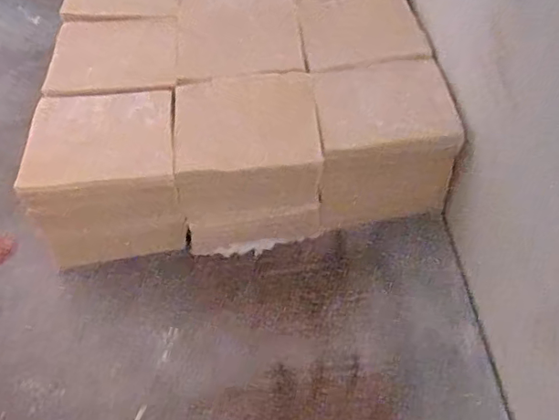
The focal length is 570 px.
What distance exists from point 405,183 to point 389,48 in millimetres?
87

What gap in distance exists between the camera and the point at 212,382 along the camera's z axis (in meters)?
0.30

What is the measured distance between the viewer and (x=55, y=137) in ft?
1.03

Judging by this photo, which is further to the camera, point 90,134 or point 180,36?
point 180,36

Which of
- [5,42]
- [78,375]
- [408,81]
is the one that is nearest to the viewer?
[78,375]

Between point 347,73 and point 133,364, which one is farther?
point 347,73

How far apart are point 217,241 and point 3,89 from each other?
222 millimetres

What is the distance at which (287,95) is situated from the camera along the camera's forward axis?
341 millimetres

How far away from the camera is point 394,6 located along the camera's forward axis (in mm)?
371

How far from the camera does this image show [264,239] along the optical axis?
1.141 feet

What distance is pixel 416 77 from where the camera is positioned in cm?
34.5

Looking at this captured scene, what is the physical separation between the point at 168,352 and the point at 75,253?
8.2 cm

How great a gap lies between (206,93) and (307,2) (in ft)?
0.36

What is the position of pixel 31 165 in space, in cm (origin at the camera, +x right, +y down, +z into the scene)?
(-13.1, -2.3, 29.9)

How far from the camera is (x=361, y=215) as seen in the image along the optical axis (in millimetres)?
352

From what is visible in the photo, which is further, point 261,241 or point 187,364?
point 261,241

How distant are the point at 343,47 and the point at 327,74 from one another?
0.02 metres

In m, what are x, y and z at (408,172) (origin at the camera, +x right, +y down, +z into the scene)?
(0.075, -0.022, 0.330)

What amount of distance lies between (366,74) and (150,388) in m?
0.22

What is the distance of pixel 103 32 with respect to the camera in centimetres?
37.5

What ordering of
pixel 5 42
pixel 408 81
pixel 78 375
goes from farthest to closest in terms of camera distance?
1. pixel 5 42
2. pixel 408 81
3. pixel 78 375

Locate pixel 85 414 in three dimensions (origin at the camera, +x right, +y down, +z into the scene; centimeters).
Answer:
(-10.1, 10.6, 29.5)

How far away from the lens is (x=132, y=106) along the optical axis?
1.085 feet
